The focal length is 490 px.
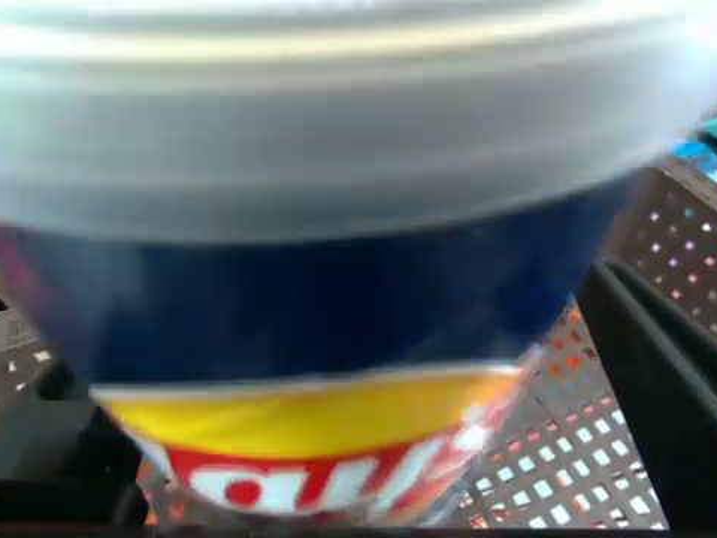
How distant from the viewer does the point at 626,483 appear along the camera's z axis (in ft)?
0.723

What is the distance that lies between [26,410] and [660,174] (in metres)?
0.277

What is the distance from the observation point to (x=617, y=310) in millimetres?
97

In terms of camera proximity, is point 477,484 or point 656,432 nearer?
point 656,432

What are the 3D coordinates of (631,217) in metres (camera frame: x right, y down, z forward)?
(0.147, -0.028, 0.264)

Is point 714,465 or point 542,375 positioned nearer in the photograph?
point 714,465

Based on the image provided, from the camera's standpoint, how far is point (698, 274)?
23.7 cm

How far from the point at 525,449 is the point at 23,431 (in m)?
0.218

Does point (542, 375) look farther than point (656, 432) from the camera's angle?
Yes

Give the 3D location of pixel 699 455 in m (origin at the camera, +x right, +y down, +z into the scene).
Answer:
(0.052, 0.029, 0.075)

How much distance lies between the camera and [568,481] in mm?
221

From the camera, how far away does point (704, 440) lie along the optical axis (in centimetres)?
7.4

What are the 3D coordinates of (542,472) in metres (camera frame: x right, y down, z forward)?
(0.085, 0.094, 0.224)

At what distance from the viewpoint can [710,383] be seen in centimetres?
8.0

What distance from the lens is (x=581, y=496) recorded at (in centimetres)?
21.6

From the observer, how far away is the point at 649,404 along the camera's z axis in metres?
0.087

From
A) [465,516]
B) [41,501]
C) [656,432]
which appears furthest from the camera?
[465,516]

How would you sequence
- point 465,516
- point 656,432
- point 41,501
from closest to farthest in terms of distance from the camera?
1. point 41,501
2. point 656,432
3. point 465,516

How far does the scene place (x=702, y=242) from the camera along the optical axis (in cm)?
23.3

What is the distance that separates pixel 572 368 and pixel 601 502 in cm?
6.7

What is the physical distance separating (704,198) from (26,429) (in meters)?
0.274
